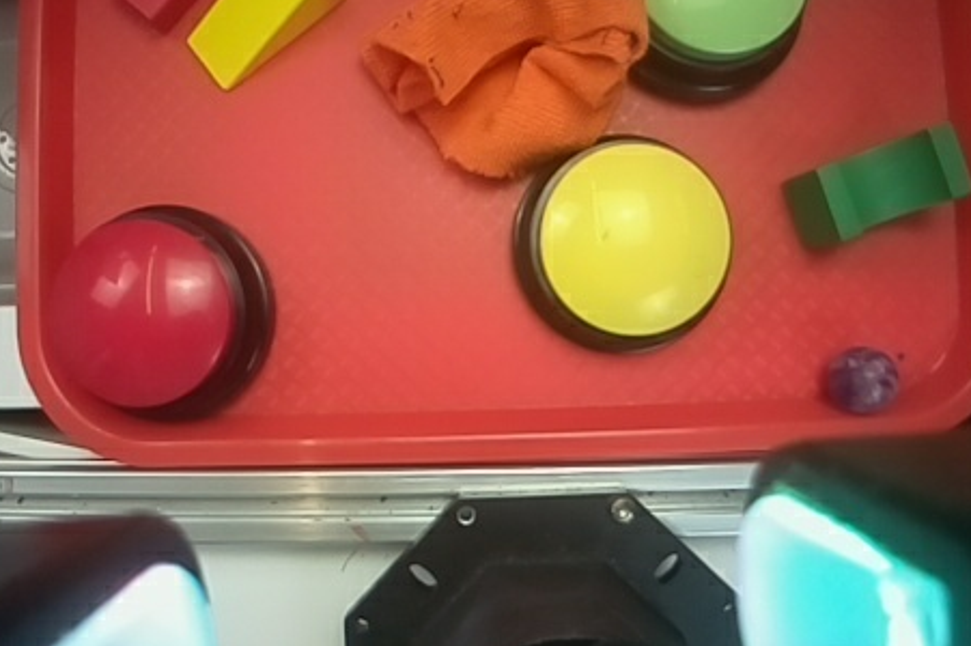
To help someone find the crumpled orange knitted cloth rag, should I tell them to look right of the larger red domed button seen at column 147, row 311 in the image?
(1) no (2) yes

(2)

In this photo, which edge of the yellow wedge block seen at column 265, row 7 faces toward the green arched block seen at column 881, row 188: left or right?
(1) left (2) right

(2)

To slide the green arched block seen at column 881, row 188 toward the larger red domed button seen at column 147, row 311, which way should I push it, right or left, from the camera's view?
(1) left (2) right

(1)

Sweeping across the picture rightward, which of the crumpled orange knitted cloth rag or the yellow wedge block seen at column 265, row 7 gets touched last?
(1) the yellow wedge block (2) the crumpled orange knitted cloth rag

(2)

